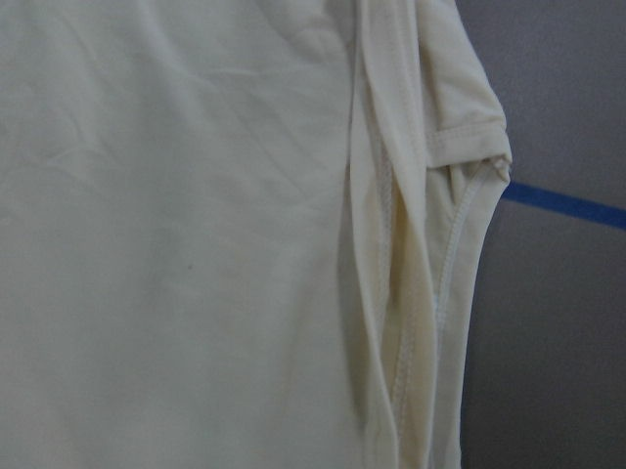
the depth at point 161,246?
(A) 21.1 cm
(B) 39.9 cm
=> A
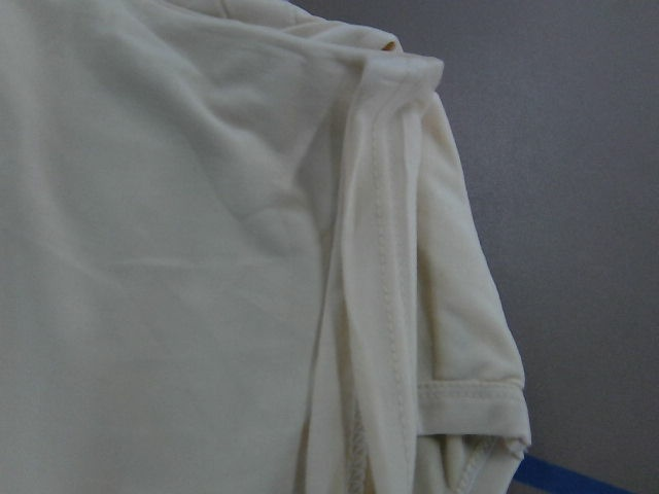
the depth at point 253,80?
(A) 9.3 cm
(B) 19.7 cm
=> B
